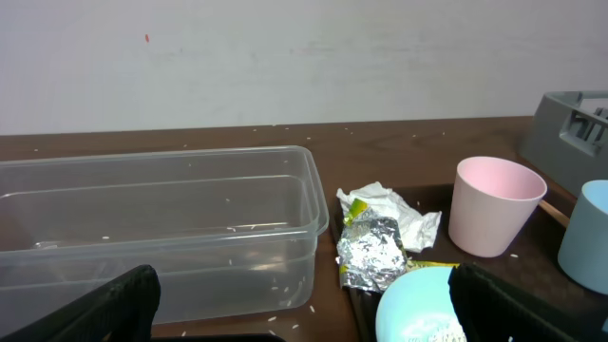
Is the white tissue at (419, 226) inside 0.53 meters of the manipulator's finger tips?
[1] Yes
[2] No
[1]
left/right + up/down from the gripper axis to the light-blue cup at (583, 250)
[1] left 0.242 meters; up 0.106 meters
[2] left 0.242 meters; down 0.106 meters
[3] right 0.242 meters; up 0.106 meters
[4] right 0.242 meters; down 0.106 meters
[4]
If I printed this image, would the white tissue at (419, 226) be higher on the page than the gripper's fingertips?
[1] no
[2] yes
[2]
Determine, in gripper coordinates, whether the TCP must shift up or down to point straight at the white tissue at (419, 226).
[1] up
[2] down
[2]
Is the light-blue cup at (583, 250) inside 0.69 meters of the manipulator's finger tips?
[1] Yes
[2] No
[1]
